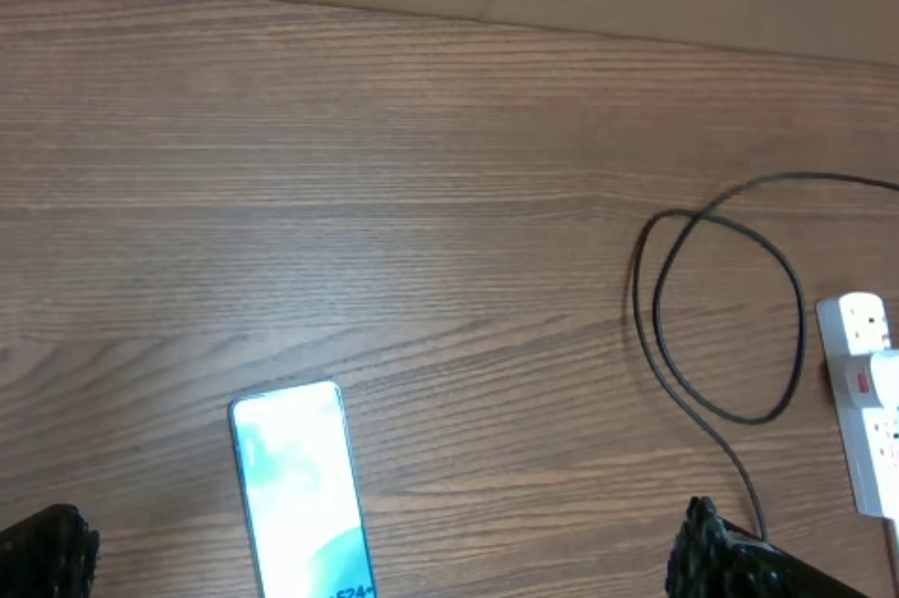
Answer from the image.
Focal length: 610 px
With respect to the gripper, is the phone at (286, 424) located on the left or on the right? left
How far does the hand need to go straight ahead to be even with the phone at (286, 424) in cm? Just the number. 27.2
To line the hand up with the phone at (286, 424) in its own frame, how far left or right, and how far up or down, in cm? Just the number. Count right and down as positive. -7.1, 17.1
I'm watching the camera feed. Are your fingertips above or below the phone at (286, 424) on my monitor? below
